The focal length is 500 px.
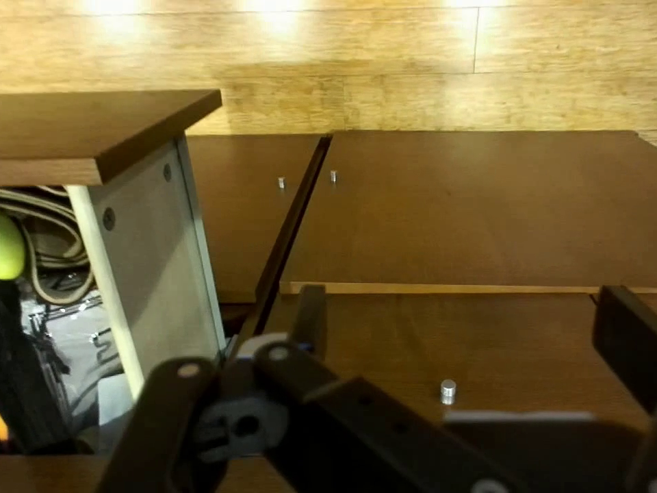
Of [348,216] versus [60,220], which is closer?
[60,220]

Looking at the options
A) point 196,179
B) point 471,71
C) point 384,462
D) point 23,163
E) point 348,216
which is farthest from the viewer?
point 471,71

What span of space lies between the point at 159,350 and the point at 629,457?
367mm

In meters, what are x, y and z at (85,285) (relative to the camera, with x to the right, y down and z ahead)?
(-0.175, 0.028, 0.378)

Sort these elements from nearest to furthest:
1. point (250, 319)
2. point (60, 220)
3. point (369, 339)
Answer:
1. point (60, 220)
2. point (369, 339)
3. point (250, 319)

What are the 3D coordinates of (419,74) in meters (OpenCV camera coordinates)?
(0.211, -0.398, 1.153)

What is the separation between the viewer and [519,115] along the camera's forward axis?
1.17 m

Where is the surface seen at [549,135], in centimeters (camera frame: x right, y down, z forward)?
(51.6, -26.0, 114.0)

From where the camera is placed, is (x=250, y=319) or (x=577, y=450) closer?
(x=577, y=450)

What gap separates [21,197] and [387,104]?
0.96 metres

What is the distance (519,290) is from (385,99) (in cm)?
75.3

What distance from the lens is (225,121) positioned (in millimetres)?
1245

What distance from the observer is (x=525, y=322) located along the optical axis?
1.655ft

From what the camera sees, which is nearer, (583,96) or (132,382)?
(132,382)

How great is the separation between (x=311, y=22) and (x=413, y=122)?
32.4cm

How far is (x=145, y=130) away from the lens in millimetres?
332

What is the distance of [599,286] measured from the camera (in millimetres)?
543

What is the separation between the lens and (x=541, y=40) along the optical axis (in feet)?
3.59

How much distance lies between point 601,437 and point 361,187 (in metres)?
0.78

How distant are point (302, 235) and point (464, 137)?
23.99 inches

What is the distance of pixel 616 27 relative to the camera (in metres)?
1.06

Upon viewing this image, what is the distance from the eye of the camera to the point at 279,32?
113.9 centimetres

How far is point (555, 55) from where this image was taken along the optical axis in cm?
110.4
